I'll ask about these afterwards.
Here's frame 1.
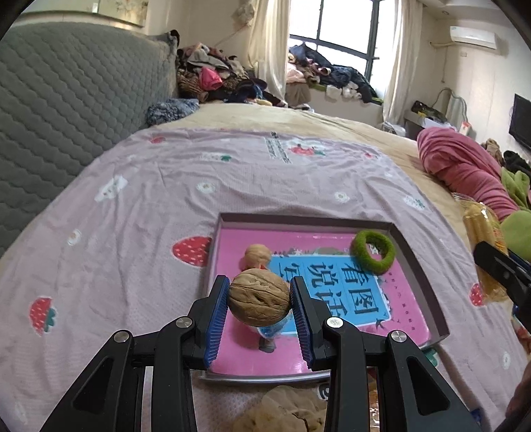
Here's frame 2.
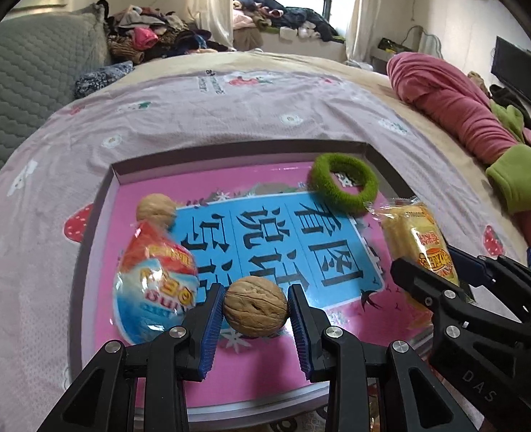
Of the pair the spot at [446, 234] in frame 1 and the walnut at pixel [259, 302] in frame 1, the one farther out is the spot at [446, 234] in frame 1.
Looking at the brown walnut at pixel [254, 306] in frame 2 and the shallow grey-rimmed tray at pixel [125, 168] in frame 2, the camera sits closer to the brown walnut.
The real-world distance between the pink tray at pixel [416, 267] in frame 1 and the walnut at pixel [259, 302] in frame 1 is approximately 296 millimeters.
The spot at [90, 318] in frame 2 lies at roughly 109 millimeters from the camera.
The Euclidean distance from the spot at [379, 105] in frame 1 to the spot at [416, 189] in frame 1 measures 2512 millimeters.
